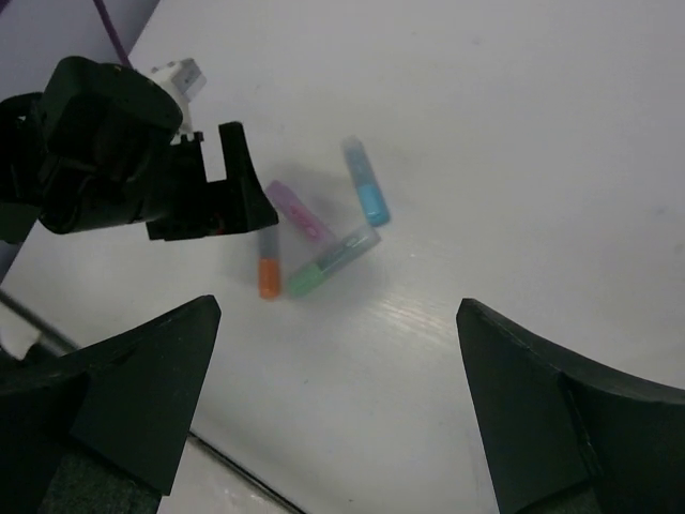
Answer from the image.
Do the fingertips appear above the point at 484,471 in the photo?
yes
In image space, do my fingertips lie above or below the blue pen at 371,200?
below
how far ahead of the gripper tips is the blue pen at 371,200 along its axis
0.268 meters
